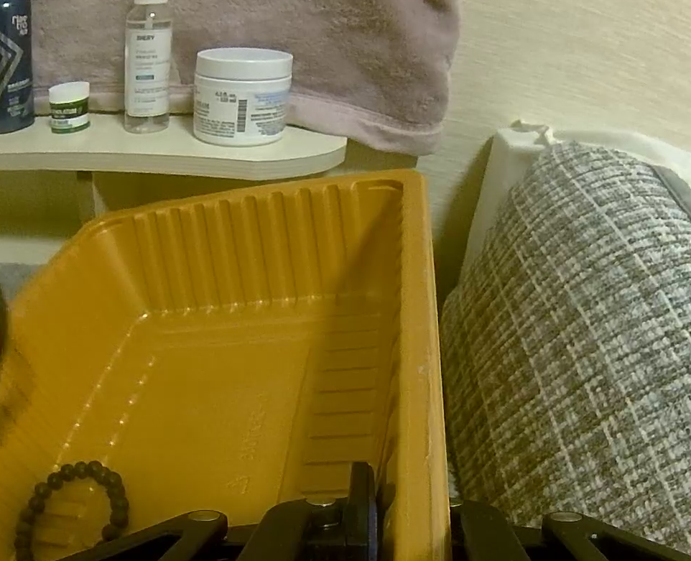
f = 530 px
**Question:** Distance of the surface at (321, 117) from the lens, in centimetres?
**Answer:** About 36.3 centimetres

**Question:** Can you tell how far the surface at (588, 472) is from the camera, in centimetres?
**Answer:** About 17.4 centimetres

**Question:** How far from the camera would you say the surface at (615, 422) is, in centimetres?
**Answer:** About 17.5 centimetres

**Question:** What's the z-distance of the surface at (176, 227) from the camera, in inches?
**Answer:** About 11.6 inches

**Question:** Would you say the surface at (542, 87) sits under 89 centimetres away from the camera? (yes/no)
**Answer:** Yes

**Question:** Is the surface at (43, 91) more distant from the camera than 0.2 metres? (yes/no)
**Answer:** Yes

